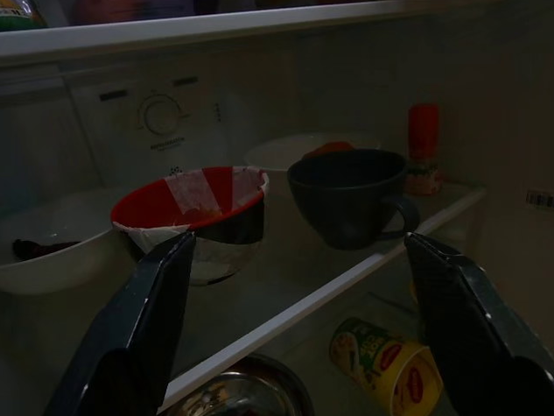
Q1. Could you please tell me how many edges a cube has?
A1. Twelve edges

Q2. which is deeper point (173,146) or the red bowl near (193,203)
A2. point (173,146)

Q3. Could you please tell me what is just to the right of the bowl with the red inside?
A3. A dark mug is just to the right of that bowl.

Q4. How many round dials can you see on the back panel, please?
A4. One dial

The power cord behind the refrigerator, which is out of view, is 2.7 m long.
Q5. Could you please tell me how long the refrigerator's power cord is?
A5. The power cord is 2.7 m long.

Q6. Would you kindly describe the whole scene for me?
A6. This is a dimly lit view inside a refrigerator, with two dark gripper fingers reaching in from the bottom. The middle shelf holds several bowls, a dark mug and a container with a red cap. Below it are a shiny metal bowl and a yellow and green tub lying on its side.

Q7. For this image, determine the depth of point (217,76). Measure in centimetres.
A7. 48

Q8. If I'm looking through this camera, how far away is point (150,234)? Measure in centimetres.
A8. 21

